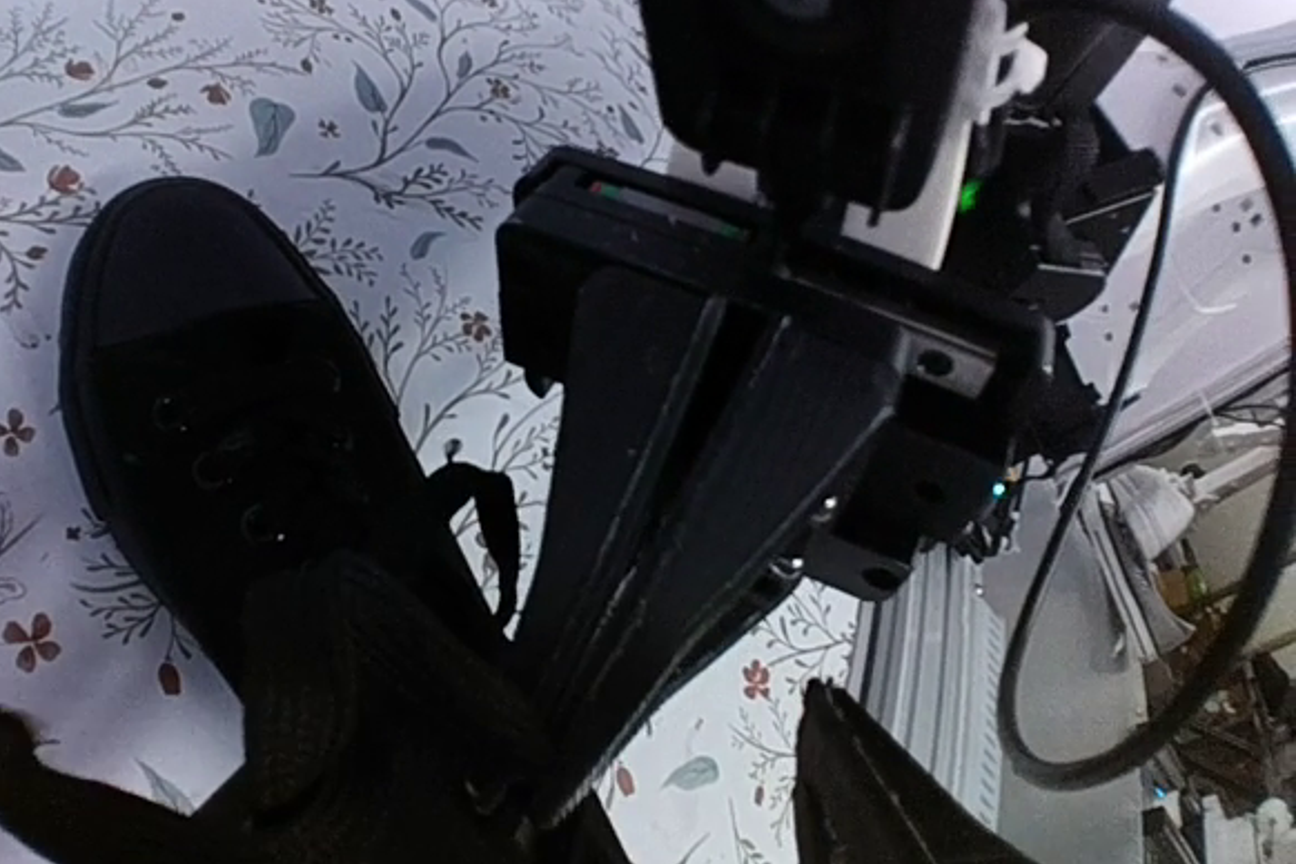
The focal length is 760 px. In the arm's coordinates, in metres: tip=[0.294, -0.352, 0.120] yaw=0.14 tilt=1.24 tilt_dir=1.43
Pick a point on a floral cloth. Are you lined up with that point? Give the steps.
Floral cloth: at (324, 16)
Spot straight below the gripper: (579, 725)
Error right in the picture ≈ -0.066 m
Error up in the picture ≈ 0.308 m
Picture right, in the arm's axes = (cos(yaw), sin(yaw)) = (cos(0.14), sin(0.14)) = (0.990, 0.140)
Picture up, in the arm's axes = (-sin(yaw), cos(yaw)) = (-0.140, 0.990)
Move = error right × picture right + error up × picture up = -0.066 × (0.990, 0.140) + 0.308 × (-0.140, 0.990) = (-0.108, 0.296) m
Target = tip + move = (0.294, -0.352) + (-0.108, 0.296) = (0.186, -0.056) m
Length of the move = √((-0.108)² + 0.296²) = 0.315 m
Lined up (within 0.02 m)? 0.315 ≥ 0.02, so no
